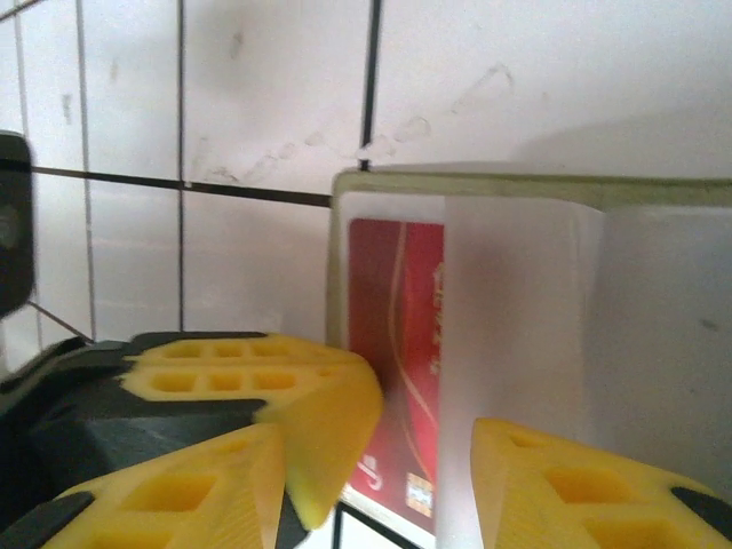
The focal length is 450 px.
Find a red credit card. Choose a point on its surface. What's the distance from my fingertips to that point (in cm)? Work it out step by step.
Where the fingertips would meet: pixel (375, 446), depth ≈ 9.3 cm
Red credit card: pixel (395, 256), depth ≈ 12.4 cm
Forward = object depth - fingertip depth = 12.4 - 9.3 = 3.1 cm
Right of the fingertips ≈ 0.6 cm
Down from the fingertips ≈ -4.1 cm
Distance = sqrt(forward^2 + right^2 + down^2) = sqrt(3.1^2 + 0.6^2 + (-4.1)^2) = 5.2 cm
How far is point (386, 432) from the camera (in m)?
0.13
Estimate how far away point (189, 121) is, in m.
0.18
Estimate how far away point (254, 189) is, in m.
0.16
